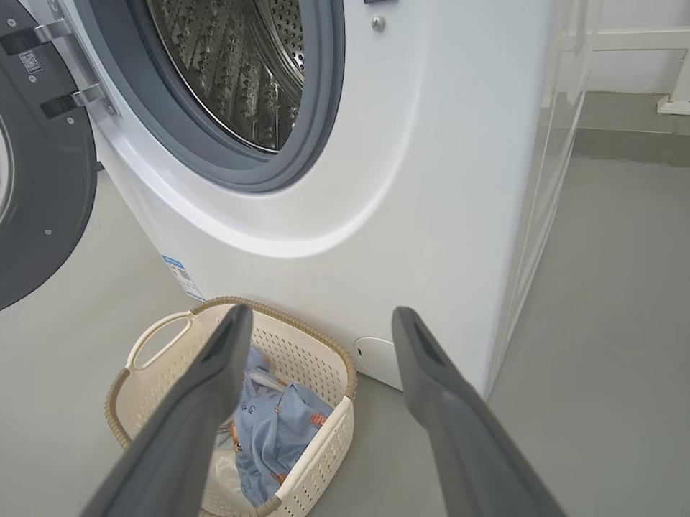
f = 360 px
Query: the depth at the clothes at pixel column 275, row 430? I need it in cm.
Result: 36.8 cm
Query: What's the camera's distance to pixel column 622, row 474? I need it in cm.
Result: 38.8 cm
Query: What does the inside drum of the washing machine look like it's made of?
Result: The drum looks like it is made of shiny perforated metal.
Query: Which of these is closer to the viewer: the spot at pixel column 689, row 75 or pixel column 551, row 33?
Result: pixel column 551, row 33
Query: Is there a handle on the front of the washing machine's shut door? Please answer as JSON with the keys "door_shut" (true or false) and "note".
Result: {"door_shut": false, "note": "The washing machine's door isn't shut; it is swung open to the left."}
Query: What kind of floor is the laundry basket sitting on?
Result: A smooth grey floor
